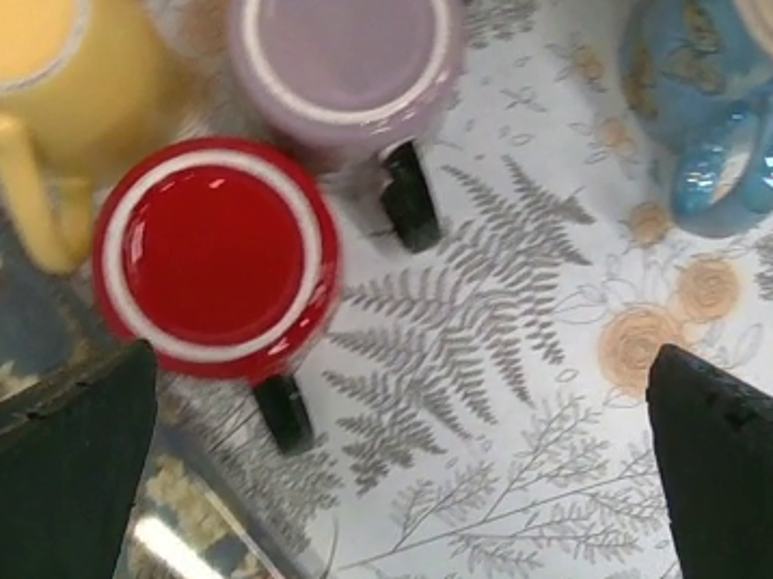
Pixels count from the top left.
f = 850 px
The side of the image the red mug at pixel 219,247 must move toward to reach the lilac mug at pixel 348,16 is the right.
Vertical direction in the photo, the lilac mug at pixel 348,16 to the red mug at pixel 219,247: down.
